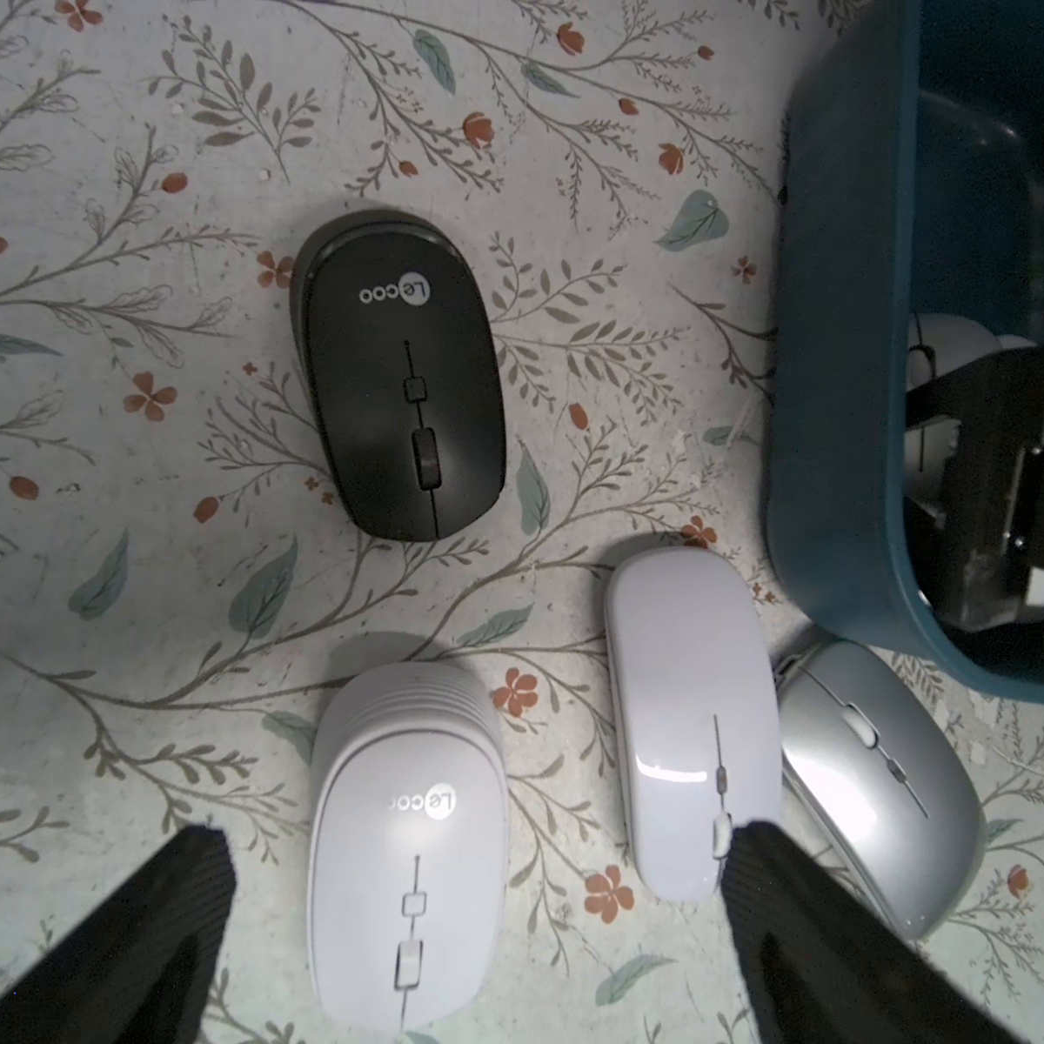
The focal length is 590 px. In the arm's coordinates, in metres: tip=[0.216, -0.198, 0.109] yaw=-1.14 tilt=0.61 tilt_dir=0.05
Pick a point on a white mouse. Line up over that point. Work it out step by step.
White mouse: at (410, 763)
Where the gripper would land: (405, 741)
Error right in the picture ≈ 0.001 m
Error up in the picture ≈ -0.005 m
Picture right, in the arm's axes = (cos(yaw), sin(yaw)) = (cos(-1.14), sin(-1.14)) = (0.418, -0.909)
Picture up, in the arm's axes = (-sin(yaw), cos(yaw)) = (0.909, 0.418)
Move = error right * picture right + error up * picture up = 0.001 * (0.418, -0.909) + (-0.005) * (0.909, 0.418) = (-0.004, -0.003) m
New position = tip + move = (0.216, -0.198) + (-0.004, -0.003) = (0.212, -0.201) m
Length of the move = sqrt((-0.004)^2 + (-0.003)^2) = 0.005 m
Lined up before the move (within 0.02 m)? 0.005 < 0.02, so yes
